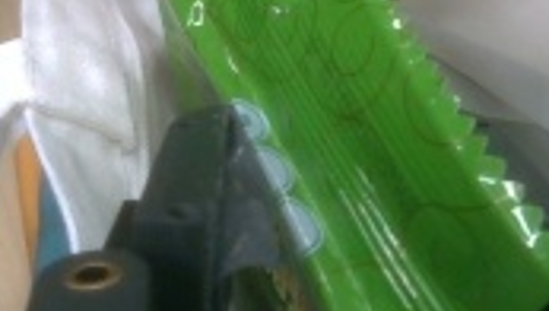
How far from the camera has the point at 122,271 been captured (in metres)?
0.07

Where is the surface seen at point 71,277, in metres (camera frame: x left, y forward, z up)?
(0.021, 0.070, -0.012)

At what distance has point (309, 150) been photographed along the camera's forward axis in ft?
0.30

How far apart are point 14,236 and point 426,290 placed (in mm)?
210

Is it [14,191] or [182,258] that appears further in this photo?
[14,191]

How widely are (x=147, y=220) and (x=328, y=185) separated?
2.5 centimetres

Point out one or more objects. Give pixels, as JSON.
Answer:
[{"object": "green snack packet", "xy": [341, 115]}]

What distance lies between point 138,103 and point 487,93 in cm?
13.3

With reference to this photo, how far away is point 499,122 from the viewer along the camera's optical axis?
0.797ft

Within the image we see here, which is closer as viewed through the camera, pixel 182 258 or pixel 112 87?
pixel 182 258

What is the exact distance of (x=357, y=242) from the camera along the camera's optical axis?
0.280 feet

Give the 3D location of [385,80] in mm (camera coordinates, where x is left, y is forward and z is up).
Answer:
(-13, 83, 9)

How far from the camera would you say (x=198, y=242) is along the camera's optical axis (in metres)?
0.07

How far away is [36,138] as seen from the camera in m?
0.14

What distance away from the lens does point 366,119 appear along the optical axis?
0.279ft

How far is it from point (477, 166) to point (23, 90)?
0.10 meters

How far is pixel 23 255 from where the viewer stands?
25.1 cm
